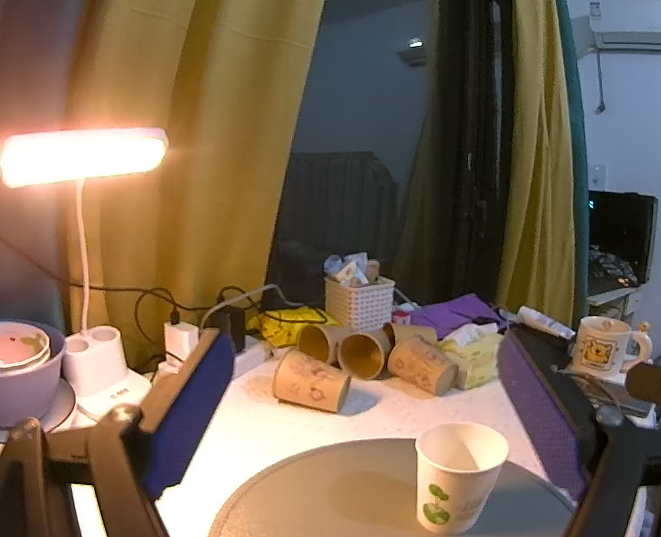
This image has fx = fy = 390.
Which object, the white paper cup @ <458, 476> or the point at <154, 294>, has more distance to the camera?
The point at <154, 294>.
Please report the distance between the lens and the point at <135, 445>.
80 mm.
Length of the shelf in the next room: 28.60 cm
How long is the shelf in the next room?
28.60 cm
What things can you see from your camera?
Paper cups, a lamp, a mug, a basket, curtains, a grey mat
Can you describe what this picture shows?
A gripper's jaws reach over a cluttered white table with a white paper cup on a round grey surface, several brown cups lying on their sides, a glowing lamp and yellow curtains behind.
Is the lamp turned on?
Yes, it's on.
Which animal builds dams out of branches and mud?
The beaver
